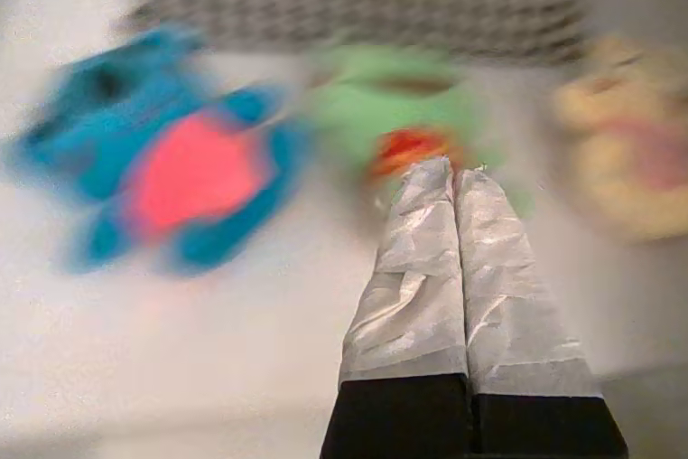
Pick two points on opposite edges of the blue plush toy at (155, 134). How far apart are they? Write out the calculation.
True span ≈ 15.8 cm
Opposite edges: (106, 52), (228, 258)
Span in the image = √((228 - 106)² + (258 - 52)²) = 239 px
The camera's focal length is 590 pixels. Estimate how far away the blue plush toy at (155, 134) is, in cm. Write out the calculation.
Depth = focal length × true span / span in the image = 590 × 15.8 / 239 = 39.0 cm
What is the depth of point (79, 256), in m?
0.37
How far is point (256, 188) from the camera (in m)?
0.35
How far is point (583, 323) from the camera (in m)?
0.40
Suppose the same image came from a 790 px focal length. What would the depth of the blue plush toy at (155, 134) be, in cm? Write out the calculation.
Depth = focal length × true span / span in the image = 790 × 15.8 / 239 = 52.2 cm
